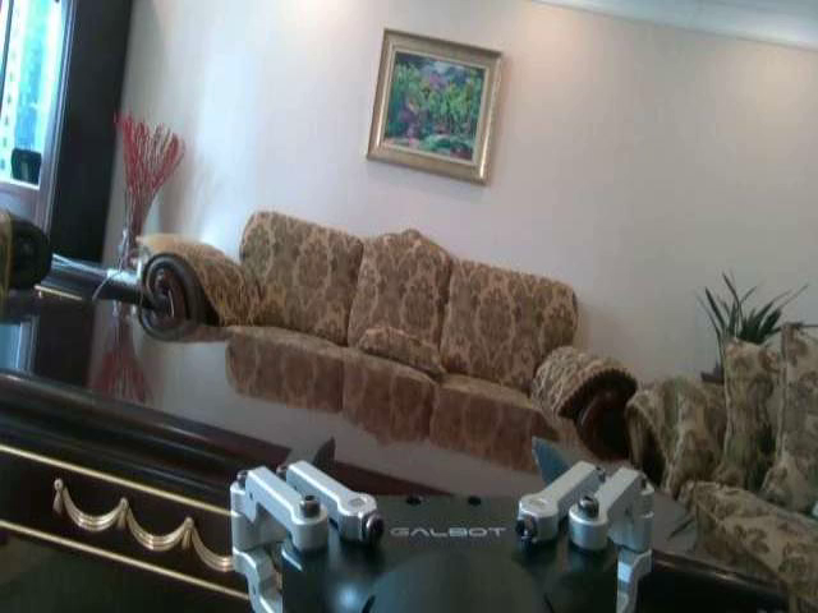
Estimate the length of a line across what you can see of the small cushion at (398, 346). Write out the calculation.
Real span ≈ 37.4 cm
Endpoints: (365, 334), (439, 361)
Span in pixels = √((439 - 365)² + (361 - 334)²) = 79 px
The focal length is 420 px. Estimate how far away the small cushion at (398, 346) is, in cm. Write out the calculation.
Depth = focal length × real span / span in pixels = 420 × 37.4 / 79 = 198.8 cm
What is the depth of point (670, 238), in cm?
266.7
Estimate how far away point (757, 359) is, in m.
1.386
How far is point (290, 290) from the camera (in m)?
2.472
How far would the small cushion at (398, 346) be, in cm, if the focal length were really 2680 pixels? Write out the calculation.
Depth = focal length × real span / span in pixels = 2680 × 37.4 / 79 = 1268.8 cm
